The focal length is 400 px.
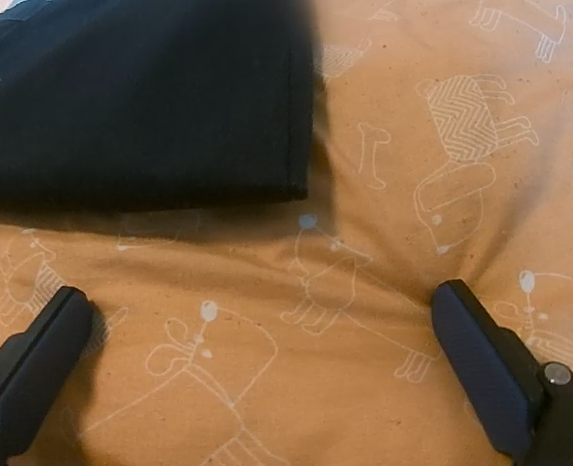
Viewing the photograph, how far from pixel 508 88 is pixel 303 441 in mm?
126

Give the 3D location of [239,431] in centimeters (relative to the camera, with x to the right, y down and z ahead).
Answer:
(-1.0, 4.8, 8.4)

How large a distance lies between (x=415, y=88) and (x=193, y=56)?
0.263 ft

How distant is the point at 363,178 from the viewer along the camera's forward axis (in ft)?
0.37

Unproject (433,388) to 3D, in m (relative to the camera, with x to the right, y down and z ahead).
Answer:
(0.035, 0.038, 0.085)

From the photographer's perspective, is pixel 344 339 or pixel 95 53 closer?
pixel 344 339

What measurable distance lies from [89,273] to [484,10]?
188mm

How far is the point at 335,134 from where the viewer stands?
4.84 inches

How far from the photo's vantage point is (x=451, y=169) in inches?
4.23

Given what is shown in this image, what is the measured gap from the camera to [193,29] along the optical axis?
0.14 meters

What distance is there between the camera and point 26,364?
0.232 feet

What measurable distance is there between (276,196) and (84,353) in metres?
0.07

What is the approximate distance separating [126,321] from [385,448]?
0.246ft

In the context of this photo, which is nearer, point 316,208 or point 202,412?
point 202,412

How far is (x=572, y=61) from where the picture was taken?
0.370 ft

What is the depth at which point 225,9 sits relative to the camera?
0.476ft

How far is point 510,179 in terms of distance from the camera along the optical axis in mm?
101

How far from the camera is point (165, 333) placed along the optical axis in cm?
10.0

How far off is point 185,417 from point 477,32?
16.8cm

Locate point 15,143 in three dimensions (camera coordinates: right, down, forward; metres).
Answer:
(-0.098, -0.029, 0.114)

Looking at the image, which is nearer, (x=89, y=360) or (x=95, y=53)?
(x=89, y=360)
